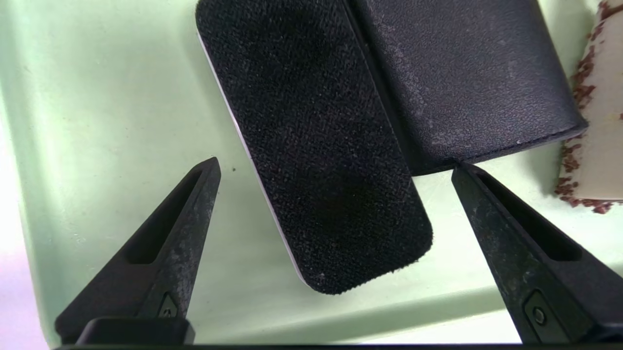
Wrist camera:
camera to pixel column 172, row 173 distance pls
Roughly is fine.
Roughly 15 centimeters.
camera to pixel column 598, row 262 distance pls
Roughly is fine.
Roughly 7 centimeters.
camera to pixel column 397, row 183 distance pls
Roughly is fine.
Roughly 12 centimeters.
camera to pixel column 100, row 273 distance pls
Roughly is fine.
Roughly 7 centimeters.
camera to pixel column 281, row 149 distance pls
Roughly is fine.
Roughly 11 centimeters.
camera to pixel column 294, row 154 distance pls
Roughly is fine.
Roughly 12 centimeters.
